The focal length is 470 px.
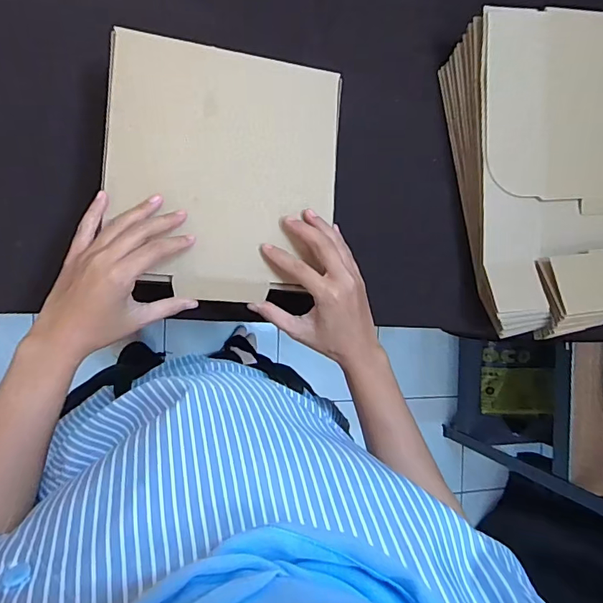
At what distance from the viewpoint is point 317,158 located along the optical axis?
1.446 feet

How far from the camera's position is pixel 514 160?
1.738 ft

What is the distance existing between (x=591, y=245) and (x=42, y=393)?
61.4cm

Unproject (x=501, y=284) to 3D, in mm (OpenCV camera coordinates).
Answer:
(228, -20, 531)

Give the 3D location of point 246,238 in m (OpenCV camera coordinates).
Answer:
(-0.050, -0.057, 0.421)

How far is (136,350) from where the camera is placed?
3.870 feet

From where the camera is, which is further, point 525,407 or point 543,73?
point 525,407

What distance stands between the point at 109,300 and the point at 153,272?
53mm

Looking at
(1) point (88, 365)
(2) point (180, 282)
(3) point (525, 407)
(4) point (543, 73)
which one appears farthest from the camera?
(3) point (525, 407)

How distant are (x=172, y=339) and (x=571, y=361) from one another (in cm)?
94.0

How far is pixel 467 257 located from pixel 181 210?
0.36m

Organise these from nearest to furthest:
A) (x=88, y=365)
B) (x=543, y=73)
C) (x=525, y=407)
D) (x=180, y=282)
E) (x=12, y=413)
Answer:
(x=12, y=413)
(x=180, y=282)
(x=543, y=73)
(x=88, y=365)
(x=525, y=407)

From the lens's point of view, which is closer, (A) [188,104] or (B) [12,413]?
(B) [12,413]

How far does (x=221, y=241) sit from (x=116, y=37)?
19.1 cm

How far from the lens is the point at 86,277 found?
1.156ft

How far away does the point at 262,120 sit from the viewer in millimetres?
432

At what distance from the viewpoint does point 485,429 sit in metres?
1.35

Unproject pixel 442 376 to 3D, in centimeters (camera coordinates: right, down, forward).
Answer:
(43.4, 23.3, 144.1)

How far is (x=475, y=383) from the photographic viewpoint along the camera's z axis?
1352 millimetres

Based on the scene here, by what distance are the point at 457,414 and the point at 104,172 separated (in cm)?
128.7

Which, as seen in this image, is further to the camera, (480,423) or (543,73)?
(480,423)

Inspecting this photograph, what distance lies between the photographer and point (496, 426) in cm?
136.4

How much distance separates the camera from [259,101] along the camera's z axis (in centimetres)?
43.0
